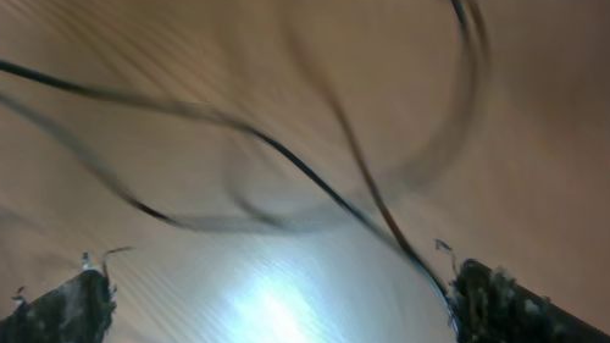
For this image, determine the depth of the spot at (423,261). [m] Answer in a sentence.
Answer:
That's 0.272 metres.
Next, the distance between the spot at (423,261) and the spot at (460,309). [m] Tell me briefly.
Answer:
Straight line: 0.195 metres.
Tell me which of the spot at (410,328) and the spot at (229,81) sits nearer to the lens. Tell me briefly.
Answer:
Should be the spot at (410,328).
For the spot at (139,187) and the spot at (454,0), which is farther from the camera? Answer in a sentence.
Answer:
The spot at (139,187) is the more distant one.
